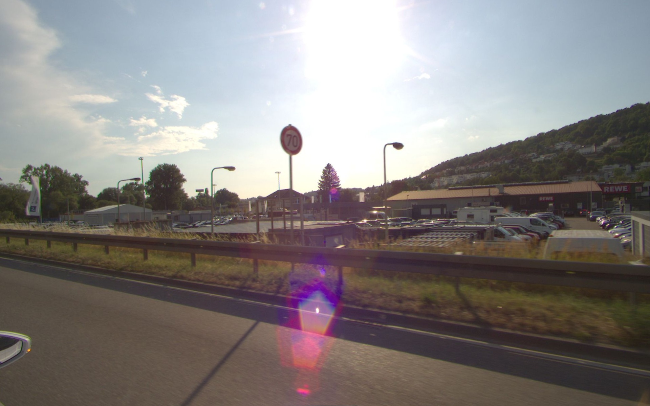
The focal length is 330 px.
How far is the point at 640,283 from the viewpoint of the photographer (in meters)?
3.68

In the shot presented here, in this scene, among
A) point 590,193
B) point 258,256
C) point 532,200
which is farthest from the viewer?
point 532,200

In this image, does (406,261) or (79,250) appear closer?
(406,261)

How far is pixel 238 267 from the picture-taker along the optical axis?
7.73m

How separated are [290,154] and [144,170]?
146ft

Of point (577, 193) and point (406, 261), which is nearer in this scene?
point (406, 261)

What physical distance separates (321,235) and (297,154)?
27.4 ft

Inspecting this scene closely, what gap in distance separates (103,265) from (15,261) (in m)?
4.05

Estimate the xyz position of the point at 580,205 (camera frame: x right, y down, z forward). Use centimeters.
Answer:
(5591, -74, 7290)

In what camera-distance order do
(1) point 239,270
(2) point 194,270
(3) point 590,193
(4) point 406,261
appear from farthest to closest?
(3) point 590,193, (2) point 194,270, (1) point 239,270, (4) point 406,261

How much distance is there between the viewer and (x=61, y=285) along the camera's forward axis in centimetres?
685

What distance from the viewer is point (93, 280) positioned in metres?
7.37

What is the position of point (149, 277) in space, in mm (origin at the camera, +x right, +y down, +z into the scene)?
(-3913, 1452, 7381)

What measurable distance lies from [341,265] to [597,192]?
287 feet

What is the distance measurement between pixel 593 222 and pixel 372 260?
60575 millimetres

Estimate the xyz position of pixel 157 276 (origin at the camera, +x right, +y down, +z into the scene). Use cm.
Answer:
(-366, 140, 724)

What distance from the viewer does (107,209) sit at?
7115 cm

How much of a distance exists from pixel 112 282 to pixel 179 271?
143 centimetres

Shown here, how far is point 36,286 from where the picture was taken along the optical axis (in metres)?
6.70

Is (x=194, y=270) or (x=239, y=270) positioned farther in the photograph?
(x=194, y=270)

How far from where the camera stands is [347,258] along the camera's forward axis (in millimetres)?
5550

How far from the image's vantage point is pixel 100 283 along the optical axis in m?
7.06

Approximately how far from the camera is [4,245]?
518 inches
